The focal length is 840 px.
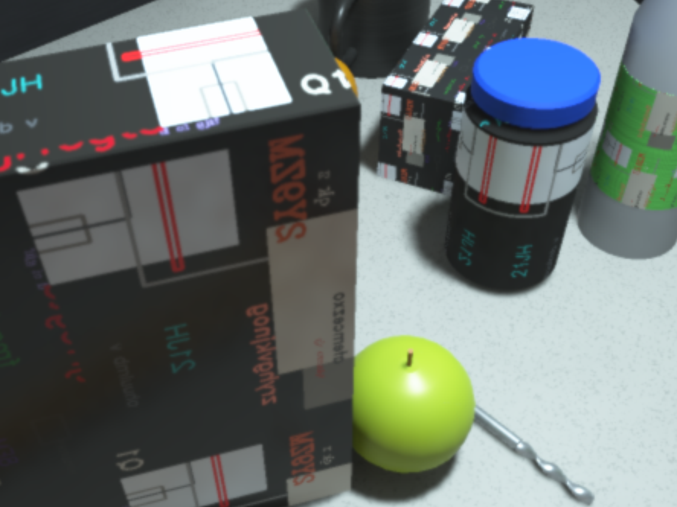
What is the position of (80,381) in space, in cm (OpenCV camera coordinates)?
(-9.2, 4.6, 29.4)

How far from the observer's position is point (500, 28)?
567mm

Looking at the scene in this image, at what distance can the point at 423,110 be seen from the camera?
52.3cm

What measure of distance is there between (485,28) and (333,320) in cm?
32.2

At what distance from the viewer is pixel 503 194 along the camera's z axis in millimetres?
445

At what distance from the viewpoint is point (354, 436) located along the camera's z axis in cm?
39.0

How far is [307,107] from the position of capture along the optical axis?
9.71 inches

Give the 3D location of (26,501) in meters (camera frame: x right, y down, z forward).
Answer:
(-0.128, 0.102, 0.335)

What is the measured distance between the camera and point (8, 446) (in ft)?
1.008

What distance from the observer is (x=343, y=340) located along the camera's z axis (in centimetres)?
32.4

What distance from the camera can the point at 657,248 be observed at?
51.6 cm

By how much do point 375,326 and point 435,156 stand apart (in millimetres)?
126

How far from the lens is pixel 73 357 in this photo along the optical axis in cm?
28.5

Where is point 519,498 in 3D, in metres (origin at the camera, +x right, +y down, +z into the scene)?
(0.086, 0.117, 0.407)
